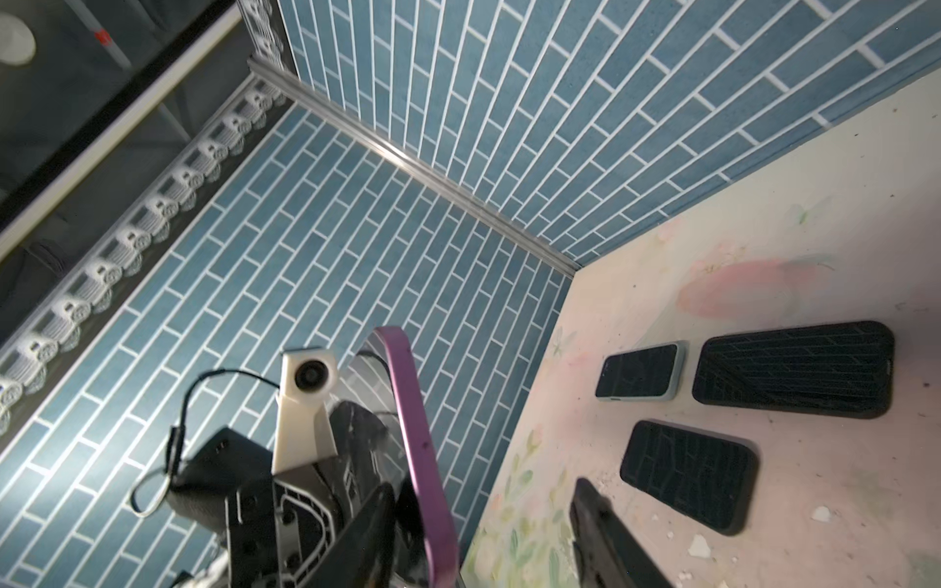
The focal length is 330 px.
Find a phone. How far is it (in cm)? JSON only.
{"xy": [642, 372], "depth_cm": 46.2}
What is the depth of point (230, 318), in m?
0.69
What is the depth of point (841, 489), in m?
0.23
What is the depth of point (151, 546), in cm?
59.3
